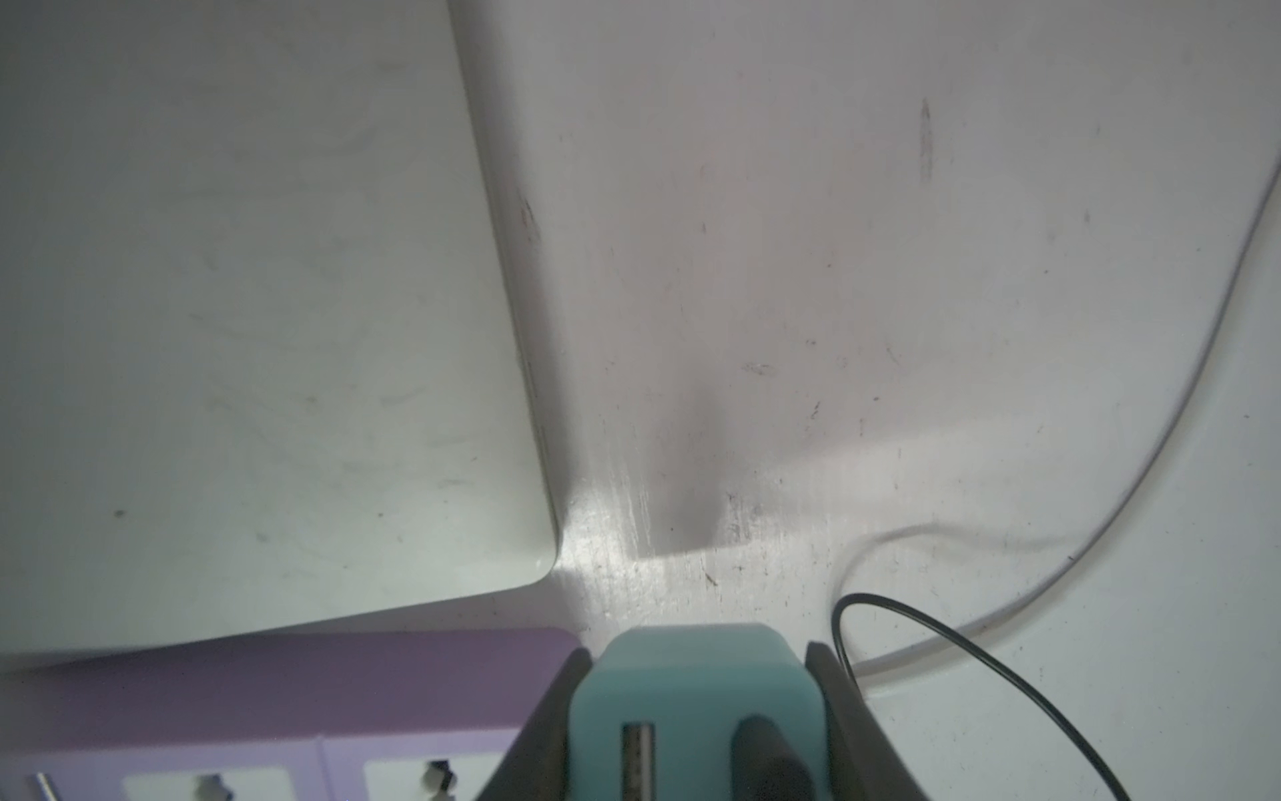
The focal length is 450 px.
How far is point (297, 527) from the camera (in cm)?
11.2
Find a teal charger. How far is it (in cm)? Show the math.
Position in the image: (678, 682)
Edges: (569, 712), (825, 712)
Size in the image = 825 - 569 = 256 px
True size: about 4.0 cm
Distance = focal length * true size / size in the image = 450 * 4.0 / 256 = 7.0 cm
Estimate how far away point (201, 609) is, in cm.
11.3
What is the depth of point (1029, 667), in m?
0.168
